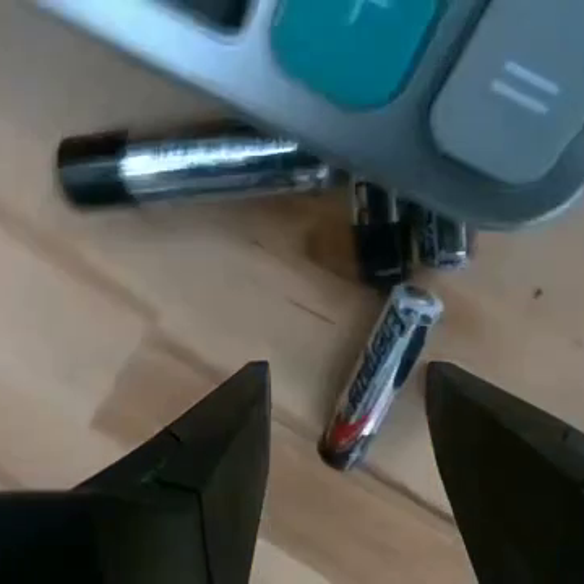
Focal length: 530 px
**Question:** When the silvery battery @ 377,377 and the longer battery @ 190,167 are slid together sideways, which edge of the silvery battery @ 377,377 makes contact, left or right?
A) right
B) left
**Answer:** B)

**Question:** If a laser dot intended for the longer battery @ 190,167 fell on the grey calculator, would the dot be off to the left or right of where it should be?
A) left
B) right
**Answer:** B)

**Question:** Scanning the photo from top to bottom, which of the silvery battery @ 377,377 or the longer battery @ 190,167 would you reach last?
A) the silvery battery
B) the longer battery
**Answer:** A)

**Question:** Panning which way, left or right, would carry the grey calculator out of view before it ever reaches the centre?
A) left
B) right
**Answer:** A)

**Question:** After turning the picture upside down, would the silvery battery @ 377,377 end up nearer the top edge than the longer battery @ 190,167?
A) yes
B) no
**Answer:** A)

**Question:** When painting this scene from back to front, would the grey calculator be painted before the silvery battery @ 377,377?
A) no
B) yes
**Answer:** A)

